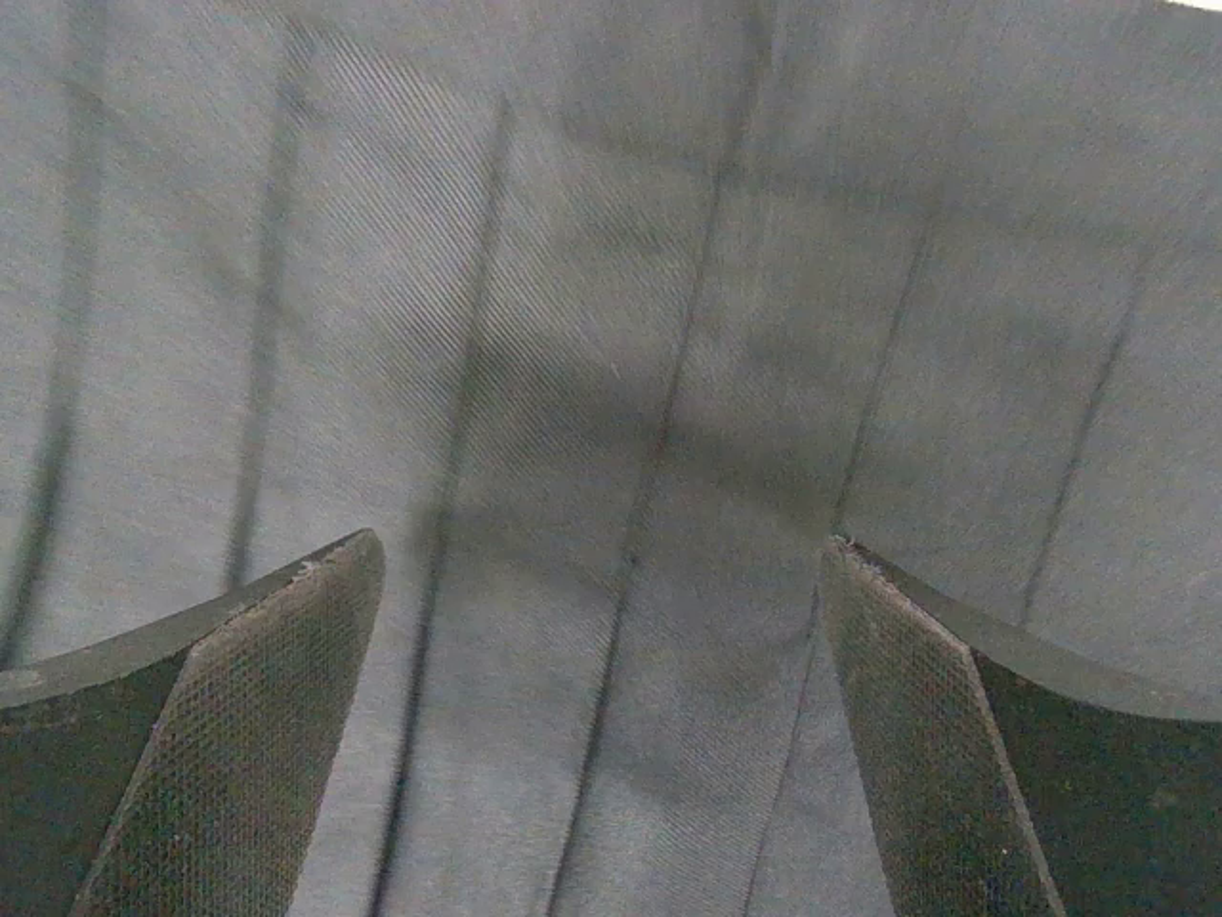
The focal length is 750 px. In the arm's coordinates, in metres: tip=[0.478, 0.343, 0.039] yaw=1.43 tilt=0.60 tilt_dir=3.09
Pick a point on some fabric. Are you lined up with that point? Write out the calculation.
Fabric: at (604, 300)
Where the gripper would land, going straight down: (604, 527)
Error right in the picture ≈ 0.000 m
Error up in the picture ≈ 0.048 m
Picture right, in the arm's axes = (cos(yaw), sin(yaw)) = (cos(1.43), sin(1.43)) = (0.140, 0.990)
Picture up, in the arm's axes = (-sin(yaw), cos(yaw)) = (-0.990, 0.140)
Move = error right * picture right + error up * picture up = 0.000 * (0.140, 0.990) + 0.048 * (-0.990, 0.140) = (-0.048, 0.007) m
Goal = tip + move = (0.478, 0.343) + (-0.048, 0.007) = (0.430, 0.350) m
Length of the move = sqrt((-0.048)^2 + 0.007^2) = 0.049 m
Lined up (within 0.02 m)? 0.049 >= 0.02, so no
